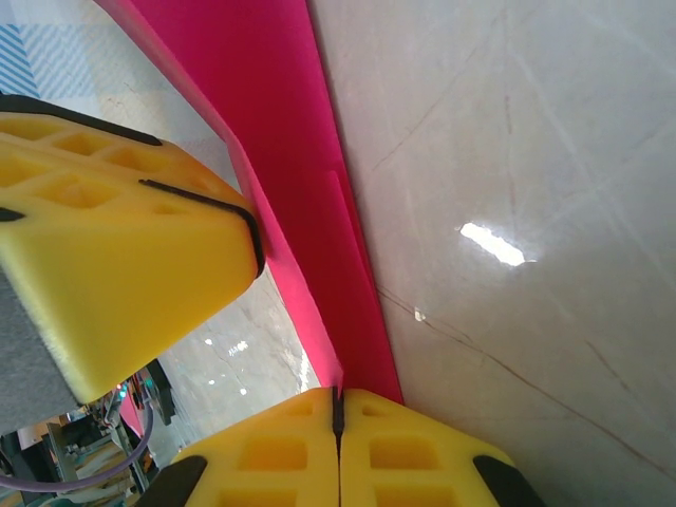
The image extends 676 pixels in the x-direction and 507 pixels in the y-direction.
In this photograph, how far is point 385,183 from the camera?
0.231 ft

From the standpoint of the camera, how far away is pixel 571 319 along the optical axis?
52 mm

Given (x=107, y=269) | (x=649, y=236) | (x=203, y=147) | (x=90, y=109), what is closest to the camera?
(x=649, y=236)

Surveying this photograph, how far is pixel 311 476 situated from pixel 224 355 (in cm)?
13.6

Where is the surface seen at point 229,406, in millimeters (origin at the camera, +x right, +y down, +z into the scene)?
(-51, 75, 206)

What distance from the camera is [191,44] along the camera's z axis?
0.234ft

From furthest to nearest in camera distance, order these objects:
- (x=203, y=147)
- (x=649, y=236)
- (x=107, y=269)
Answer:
(x=203, y=147) > (x=107, y=269) > (x=649, y=236)

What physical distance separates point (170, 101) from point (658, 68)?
0.452 ft

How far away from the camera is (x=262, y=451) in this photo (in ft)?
0.232

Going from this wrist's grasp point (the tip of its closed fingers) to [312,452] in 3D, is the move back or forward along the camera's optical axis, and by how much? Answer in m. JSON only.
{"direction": "back", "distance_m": 0.028}

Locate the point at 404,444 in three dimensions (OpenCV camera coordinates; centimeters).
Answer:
(1.2, 3.2, 7.0)

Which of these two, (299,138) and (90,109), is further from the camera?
(90,109)

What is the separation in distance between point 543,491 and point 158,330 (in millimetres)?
69

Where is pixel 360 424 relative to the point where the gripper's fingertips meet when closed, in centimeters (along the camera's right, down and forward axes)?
(0.3, -0.5, -2.0)

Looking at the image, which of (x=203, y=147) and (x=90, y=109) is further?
(x=90, y=109)

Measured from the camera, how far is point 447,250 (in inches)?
2.53

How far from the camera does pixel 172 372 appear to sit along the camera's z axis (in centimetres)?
31.9

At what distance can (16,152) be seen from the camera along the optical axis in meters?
0.074

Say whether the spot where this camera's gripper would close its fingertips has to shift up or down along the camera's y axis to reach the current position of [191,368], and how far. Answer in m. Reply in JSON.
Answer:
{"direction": "down", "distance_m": 0.034}

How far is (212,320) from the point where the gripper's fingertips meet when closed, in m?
0.106

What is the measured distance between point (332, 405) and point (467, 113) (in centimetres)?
5.7

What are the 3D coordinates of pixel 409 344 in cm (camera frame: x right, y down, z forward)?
(1.5, 1.7, 7.9)

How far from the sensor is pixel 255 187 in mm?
80

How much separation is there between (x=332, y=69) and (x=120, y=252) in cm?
4.7

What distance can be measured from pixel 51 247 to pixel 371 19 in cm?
5.8

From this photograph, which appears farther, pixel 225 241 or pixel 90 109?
pixel 90 109

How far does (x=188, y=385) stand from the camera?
0.921 ft
